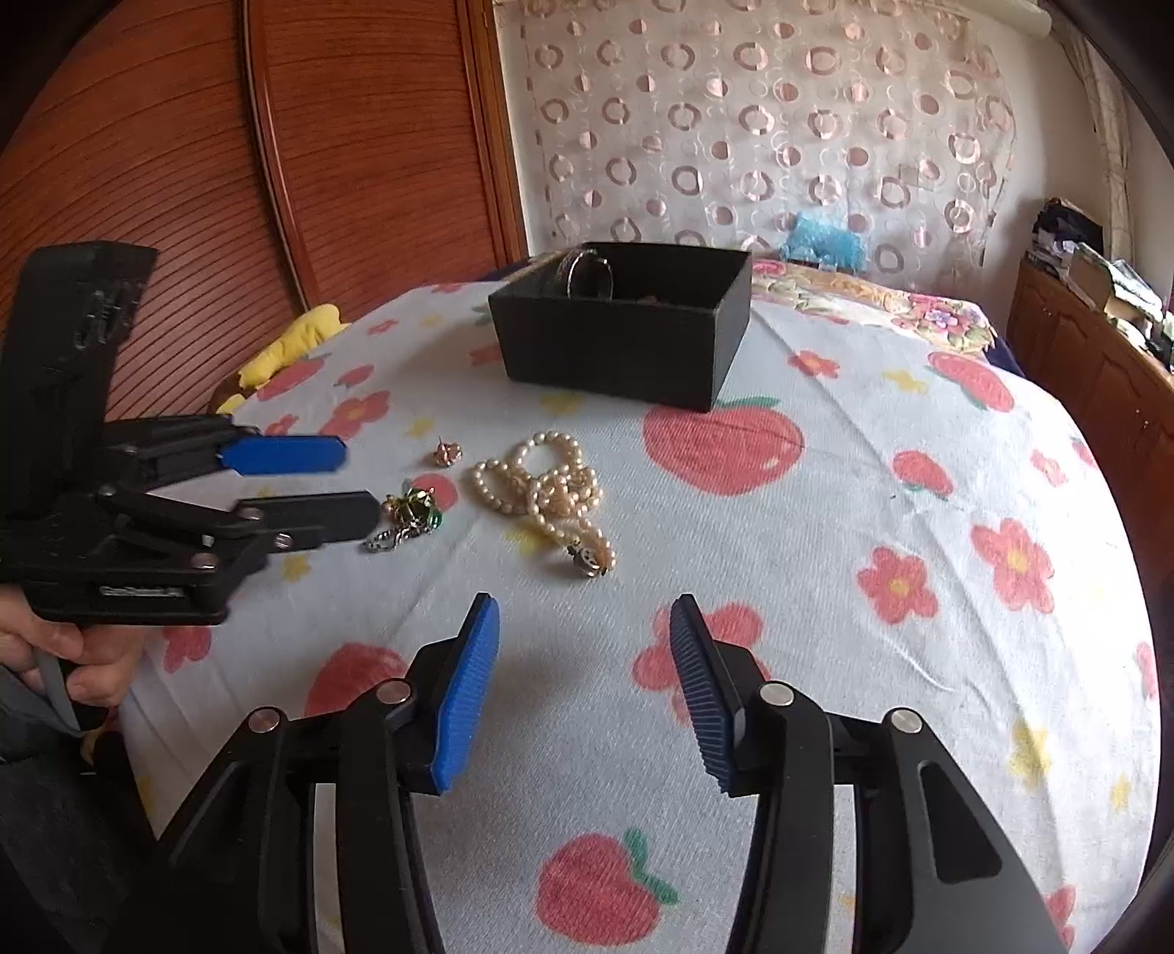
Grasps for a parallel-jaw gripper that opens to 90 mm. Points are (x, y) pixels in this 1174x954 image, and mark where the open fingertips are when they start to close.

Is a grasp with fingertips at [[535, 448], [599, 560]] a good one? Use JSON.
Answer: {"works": false, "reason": "slips"}

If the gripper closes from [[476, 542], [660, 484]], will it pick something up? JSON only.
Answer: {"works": false, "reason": "slips"}

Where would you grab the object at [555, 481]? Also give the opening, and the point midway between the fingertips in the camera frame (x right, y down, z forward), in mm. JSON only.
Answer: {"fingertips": [[476, 520], [647, 474]], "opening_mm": 75, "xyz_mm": [-9, 1, 188]}

